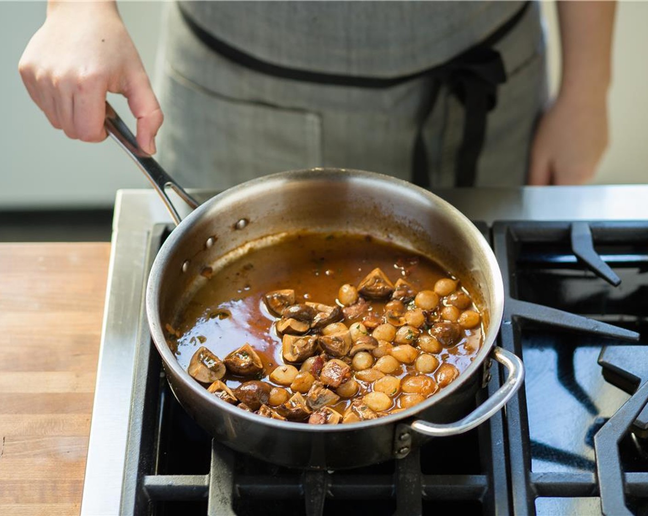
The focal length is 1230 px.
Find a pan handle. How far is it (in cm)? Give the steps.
Position in the image: (475, 414)
Opposite edges: (396, 454), (523, 370)
Apparent size = √((523 − 396)² + (454 − 370)²) = 152 px
Physical size ≈ 11.1 cm
Distance from the camera = focal length × physical size / apparent size = 1230 × 11.1 / 152 = 89.8 cm
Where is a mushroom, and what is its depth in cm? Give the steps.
Position in the image: (244, 361)
Opposite edges: (225, 360), (262, 364)
Apparent size = √((262 − 225)² + (364 − 360)²) = 37 px
Physical size ≈ 3.0 cm
Distance from the camera = focal length × physical size / apparent size = 1230 × 3.0 / 37 = 99.7 cm
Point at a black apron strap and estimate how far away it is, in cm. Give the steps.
Position in the image: (477, 106)
Opposite edges: (429, 187), (487, 47)
Apparent size = √((487 − 429)² + (187 − 47)²) = 152 px
Physical size ≈ 16.0 cm
Distance from the camera = focal length × physical size / apparent size = 1230 × 16.0 / 152 = 129.5 cm
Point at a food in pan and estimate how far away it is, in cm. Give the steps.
Position in the image: (327, 329)
Opposite edges: (169, 334), (480, 324)
Apparent size = √((480 − 169)² + (334 − 324)²) = 311 px
Physical size ≈ 25.9 cm
Distance from the camera = focal length × physical size / apparent size = 1230 × 25.9 / 311 = 102.4 cm
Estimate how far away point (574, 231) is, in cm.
110.1
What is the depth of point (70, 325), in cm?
108.9
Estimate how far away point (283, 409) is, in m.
0.953
